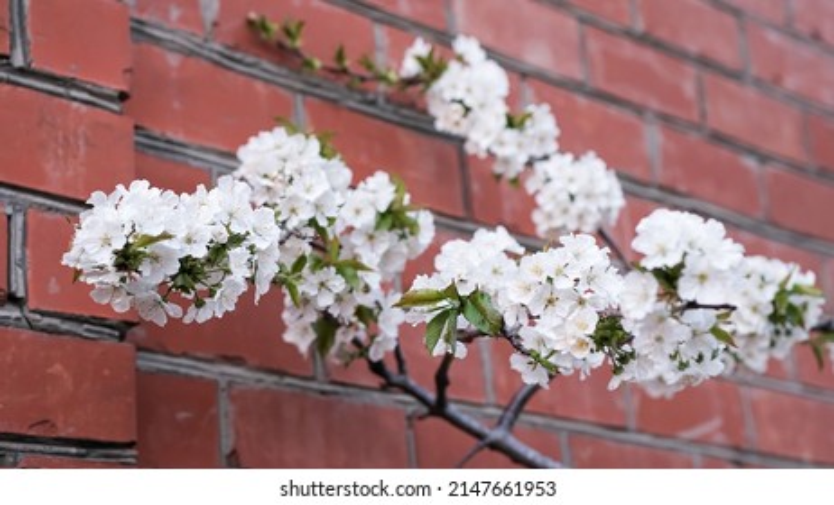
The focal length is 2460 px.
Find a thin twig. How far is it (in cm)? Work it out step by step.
Location: (464, 421)
Edge pixels: (367, 361), (556, 468)
Span in pixels = √((556 − 367)² + (468 − 361)²) = 217 px
Real span ≈ 15.2 cm
Distance = focal length × real span ÷ span in pixels = 2460 × 15.2 ÷ 217 = 172.3 cm
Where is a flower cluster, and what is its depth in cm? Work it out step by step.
Location: (262, 244)
Edge pixels: (74, 240), (425, 247)
Span in pixels = √((425 − 74)² + (247 − 240)²) = 351 px
Real span ≈ 22.4 cm
Distance = focal length × real span ÷ span in pixels = 2460 × 22.4 ÷ 351 = 157.0 cm
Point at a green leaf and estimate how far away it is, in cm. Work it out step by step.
Location: (421, 298)
Edge pixels: (394, 305), (448, 294)
Span in pixels = √((448 − 394)² + (305 − 294)²) = 55 px
Real span ≈ 3.2 cm
Distance = focal length × real span ÷ span in pixels = 2460 × 3.2 ÷ 55 = 143.1 cm
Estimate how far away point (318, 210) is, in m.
1.59
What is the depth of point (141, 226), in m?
1.41
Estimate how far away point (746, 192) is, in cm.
218.3
